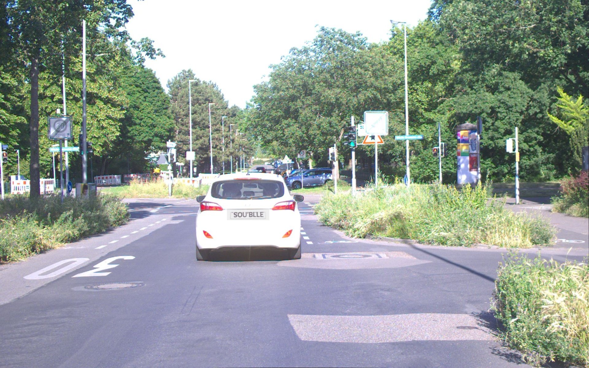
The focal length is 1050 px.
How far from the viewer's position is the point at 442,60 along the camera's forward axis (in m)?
79.7

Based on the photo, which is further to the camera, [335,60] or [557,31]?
[335,60]

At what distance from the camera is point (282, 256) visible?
18.7m

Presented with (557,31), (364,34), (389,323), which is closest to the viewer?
(389,323)

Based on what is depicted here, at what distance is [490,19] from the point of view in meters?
42.3

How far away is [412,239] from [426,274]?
638cm

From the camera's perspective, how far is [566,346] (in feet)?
24.9

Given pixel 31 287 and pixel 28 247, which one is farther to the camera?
pixel 28 247

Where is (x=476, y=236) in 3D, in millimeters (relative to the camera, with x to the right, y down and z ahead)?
(3552, 1086, 20297)

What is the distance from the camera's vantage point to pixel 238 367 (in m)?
7.95

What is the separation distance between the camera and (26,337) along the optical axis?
9707mm

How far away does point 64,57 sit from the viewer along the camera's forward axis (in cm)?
3565

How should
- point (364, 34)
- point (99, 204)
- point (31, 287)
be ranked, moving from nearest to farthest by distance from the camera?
point (31, 287), point (99, 204), point (364, 34)

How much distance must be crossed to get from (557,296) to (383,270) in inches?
303

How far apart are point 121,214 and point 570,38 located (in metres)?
23.0

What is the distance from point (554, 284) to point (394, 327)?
1.75 metres

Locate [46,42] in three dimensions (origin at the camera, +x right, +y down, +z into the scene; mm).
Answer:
(-7487, -4175, 31978)

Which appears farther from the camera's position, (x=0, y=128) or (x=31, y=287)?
(x=0, y=128)

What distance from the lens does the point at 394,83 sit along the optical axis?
73.3 metres

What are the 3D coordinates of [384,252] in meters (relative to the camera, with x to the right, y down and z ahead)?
(1.69, 1.33, 19.34)

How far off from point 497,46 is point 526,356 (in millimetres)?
37461

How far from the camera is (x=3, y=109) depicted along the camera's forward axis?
7930cm

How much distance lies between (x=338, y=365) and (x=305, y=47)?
226 ft
